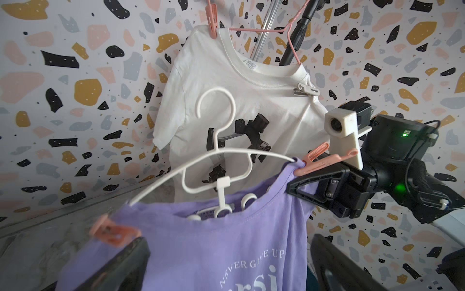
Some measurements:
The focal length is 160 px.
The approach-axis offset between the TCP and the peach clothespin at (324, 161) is 13.3 cm.
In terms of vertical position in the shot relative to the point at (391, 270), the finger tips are further up.
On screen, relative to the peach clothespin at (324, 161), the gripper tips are lower.
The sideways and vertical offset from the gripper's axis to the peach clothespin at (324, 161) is 13.1 cm to the right and 2.5 cm down.
